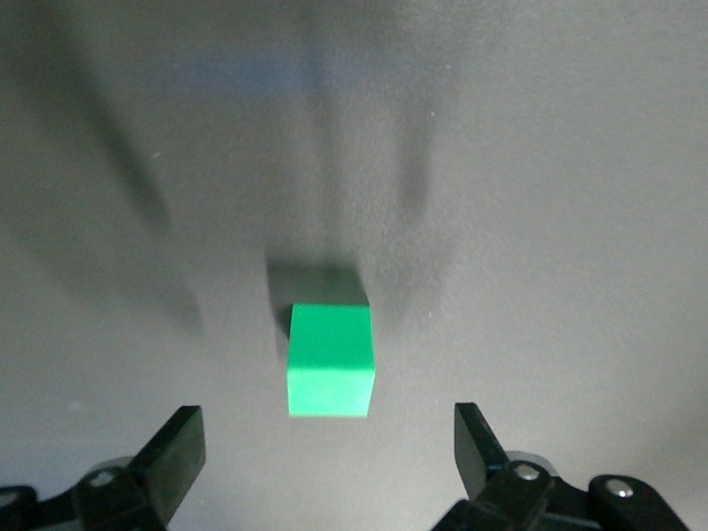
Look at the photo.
How much is the width of the green cube (m)?
Answer: 0.035m
